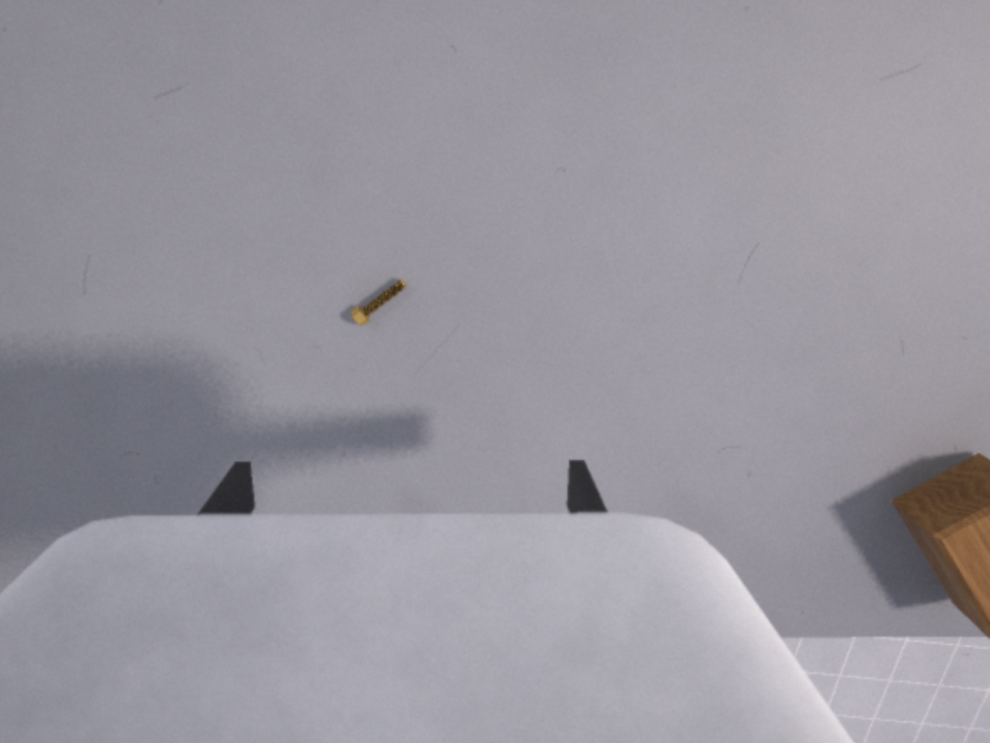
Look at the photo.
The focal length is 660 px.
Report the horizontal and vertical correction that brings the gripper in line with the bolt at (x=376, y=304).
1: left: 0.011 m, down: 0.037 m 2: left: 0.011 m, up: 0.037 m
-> 2
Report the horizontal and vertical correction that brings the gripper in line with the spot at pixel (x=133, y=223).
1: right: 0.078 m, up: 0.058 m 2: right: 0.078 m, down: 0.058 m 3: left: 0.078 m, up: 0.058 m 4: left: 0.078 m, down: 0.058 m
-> 3
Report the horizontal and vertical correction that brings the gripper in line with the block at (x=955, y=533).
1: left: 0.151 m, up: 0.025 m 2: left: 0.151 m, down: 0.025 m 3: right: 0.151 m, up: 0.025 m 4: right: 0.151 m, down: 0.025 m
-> 4
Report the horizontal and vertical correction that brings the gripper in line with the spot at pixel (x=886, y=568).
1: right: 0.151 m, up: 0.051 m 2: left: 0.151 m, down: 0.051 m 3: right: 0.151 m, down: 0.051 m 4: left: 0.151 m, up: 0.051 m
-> 3
